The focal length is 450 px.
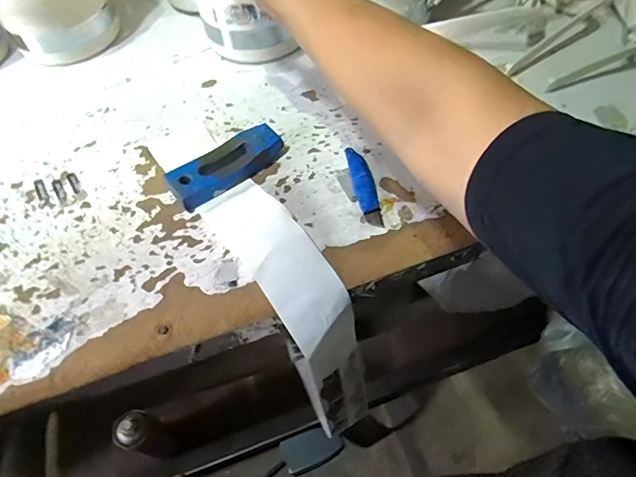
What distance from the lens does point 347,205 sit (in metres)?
0.49

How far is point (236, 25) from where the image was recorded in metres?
0.60

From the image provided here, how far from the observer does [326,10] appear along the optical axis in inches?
13.97

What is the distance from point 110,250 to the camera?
483 mm

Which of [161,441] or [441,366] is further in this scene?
[441,366]

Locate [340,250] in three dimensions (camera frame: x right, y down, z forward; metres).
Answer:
(0.024, 0.013, 0.461)

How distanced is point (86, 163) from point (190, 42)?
0.26 metres

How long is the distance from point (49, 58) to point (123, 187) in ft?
1.01

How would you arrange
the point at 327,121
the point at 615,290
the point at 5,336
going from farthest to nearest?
the point at 327,121
the point at 5,336
the point at 615,290

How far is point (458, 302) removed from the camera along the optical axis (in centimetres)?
74.8

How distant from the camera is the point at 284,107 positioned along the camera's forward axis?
0.59m

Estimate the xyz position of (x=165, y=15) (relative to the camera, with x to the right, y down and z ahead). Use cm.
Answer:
(-24.9, -36.5, 73.4)

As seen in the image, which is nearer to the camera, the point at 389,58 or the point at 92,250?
the point at 389,58

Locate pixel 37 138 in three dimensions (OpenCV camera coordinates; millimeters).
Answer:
(-367, -131, 590)

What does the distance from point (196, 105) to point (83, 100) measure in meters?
0.17

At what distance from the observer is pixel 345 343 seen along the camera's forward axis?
516mm

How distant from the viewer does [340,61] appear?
1.143 ft

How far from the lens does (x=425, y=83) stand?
296 millimetres

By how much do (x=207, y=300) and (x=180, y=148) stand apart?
0.22m

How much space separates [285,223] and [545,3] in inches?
21.33

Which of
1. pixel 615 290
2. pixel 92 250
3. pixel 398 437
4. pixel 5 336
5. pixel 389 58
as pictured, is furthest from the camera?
pixel 398 437

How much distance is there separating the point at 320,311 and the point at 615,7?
0.64m
